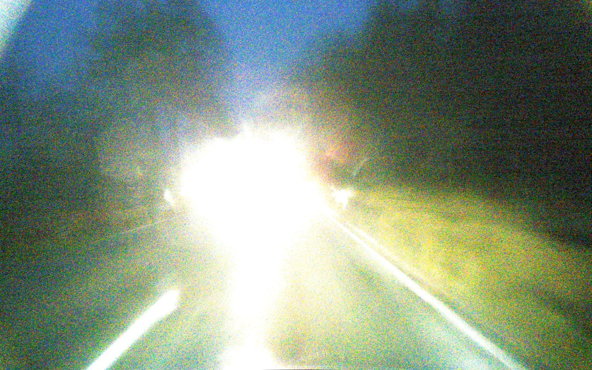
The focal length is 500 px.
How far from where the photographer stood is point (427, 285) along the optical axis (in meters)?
7.48

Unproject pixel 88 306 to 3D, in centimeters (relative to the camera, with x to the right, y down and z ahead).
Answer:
(-272, 152, 636)

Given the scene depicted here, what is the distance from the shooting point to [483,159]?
1860 cm

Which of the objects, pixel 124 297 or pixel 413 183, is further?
pixel 413 183

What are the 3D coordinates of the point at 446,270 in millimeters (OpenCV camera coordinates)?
(2217, 1279, 7555)

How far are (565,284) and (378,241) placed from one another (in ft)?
19.4

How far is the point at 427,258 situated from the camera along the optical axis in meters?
8.95

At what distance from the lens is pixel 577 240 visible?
10.0 meters

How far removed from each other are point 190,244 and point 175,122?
37.0 meters

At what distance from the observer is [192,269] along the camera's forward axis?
29.1ft

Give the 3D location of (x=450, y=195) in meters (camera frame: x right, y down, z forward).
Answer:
(6.26, 0.52, 20.79)

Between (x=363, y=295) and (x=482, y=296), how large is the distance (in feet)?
5.22

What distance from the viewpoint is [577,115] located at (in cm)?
1291

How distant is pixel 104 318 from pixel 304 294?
2653mm

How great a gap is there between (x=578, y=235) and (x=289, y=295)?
8360 mm

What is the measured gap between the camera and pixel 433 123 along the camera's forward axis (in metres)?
25.2

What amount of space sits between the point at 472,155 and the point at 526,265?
13191 millimetres

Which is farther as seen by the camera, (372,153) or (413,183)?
(372,153)

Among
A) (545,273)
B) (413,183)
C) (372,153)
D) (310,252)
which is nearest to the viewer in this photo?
(545,273)

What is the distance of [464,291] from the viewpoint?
6.60m

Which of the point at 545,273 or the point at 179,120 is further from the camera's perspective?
the point at 179,120

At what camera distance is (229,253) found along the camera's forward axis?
10.7 m

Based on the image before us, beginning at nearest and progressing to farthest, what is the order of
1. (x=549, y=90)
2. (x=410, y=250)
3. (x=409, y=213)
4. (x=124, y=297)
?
1. (x=124, y=297)
2. (x=410, y=250)
3. (x=549, y=90)
4. (x=409, y=213)
